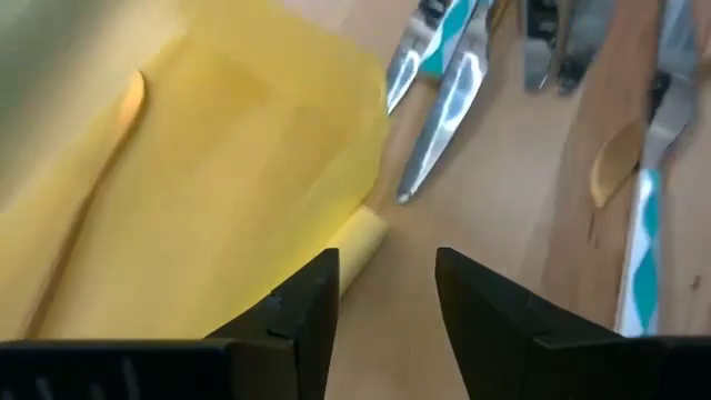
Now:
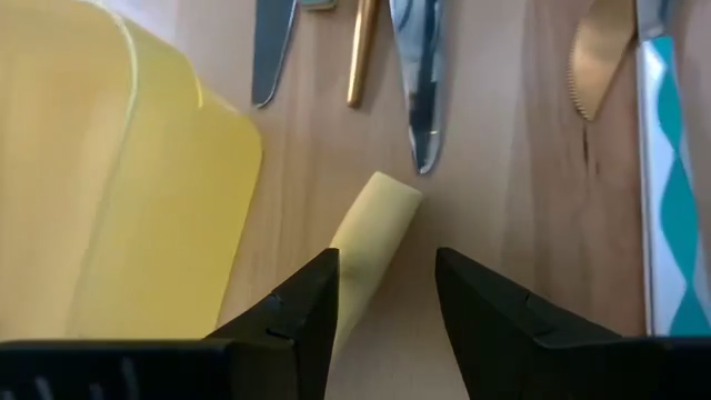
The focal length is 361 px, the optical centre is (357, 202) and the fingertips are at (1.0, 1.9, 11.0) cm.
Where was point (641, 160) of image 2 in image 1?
[627, 246]
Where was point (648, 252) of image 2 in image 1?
[620, 308]
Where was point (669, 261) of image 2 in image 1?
[633, 315]
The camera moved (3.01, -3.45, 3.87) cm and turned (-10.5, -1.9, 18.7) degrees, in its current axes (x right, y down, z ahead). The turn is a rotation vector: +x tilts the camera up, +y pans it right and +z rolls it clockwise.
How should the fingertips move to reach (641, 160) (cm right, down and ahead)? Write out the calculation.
Match in image 1: (627, 246)
Lens distortion: small
Without the rotation = (627, 246) rotated by (10.5, 1.9, -18.7) degrees = (640, 86)
Parallax in y = 86 - 160 = -74 px
Pixels from centre = 86 - 202 = -116 px
Depth = (focal length * move down - pixels from centre * move ahead) / parallax = (361 * (-3.45) - (-116) * 3.87) / (-74) = (-1245.45 - (-448.92)) / (-74) = -796.53 / (-74) = 10.8 cm
Right of the camera = (x - centre x) * depth / focal length = (641 - 357) * 10.8 / 361 = 8.5 cm
Down from the camera = (y - centre y) * depth / focal length = (160 - 202) * 10.8 / 361 = -1.3 cm
Offset = (right, down, depth) - fingertips = (8.5, -1.3, 10.8) - (1.0, 1.9, 11.0) = (7.5, -3.2, -0.2) cm
Between the fingers? no
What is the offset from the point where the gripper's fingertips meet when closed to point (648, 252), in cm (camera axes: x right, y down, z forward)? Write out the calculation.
Match in image 1: (620, 308)
Lens distortion: small
Without the rotation = (620, 308) rotated by (10.5, 1.9, -18.7) degrees = (644, 150)
Parallax in y = 150 - 252 = -102 px
Pixels from centre = 150 - 202 = -52 px
Depth = (focal length * move down - pixels from centre * move ahead) / parallax = (361 * (-3.45) - (-52) * 3.87) / (-102) = (-1245.45 - (-201.24)) / (-102) = -1044.21 / (-102) = 10.2 cm
Right of the camera = (x - centre x) * depth / focal length = (648 - 357) * 10.2 / 361 = 8.2 cm
Down from the camera = (y - centre y) * depth / focal length = (252 - 202) * 10.2 / 361 = 1.4 cm
Offset = (right, down, depth) - fingertips = (8.2, 1.4, 10.2) - (1.0, 1.9, 11.0) = (7.2, -0.5, -0.8) cm
Between the fingers? no
